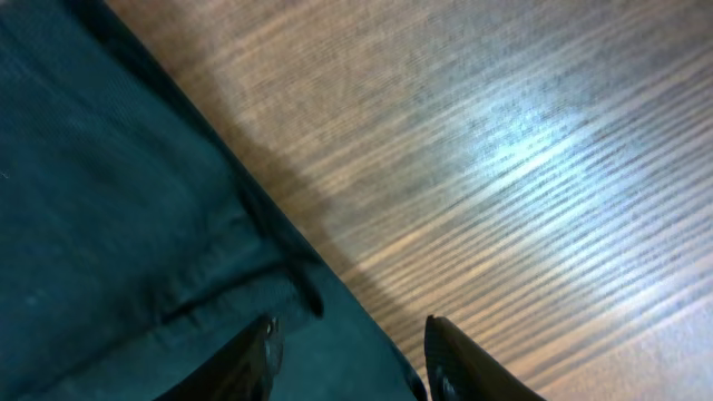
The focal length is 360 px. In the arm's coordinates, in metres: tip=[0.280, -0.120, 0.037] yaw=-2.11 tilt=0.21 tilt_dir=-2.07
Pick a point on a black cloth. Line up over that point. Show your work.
Black cloth: pixel (154, 252)
Going straight down, the gripper lands at: (327, 240)
Error right in the picture ≈ -0.061 m
Error up in the picture ≈ 0.002 m
Picture right, in the arm's axes = (cos(yaw), sin(yaw)) = (cos(-2.11), sin(-2.11)) = (-0.513, -0.858)
Picture up, in the arm's axes = (-sin(yaw), cos(yaw)) = (0.858, -0.513)
Move = error right · picture right + error up · picture up = -0.061 · (-0.513, -0.858) + 0.002 · (0.858, -0.513) = (0.033, 0.051) m
Goal = tip + move = (0.280, -0.120) + (0.033, 0.051) = (0.313, -0.069) m
Length of the move = √(0.033² + 0.051²) = 0.061 m
Lined up before moving (within 0.02 m)? 0.061 ≥ 0.02, so no
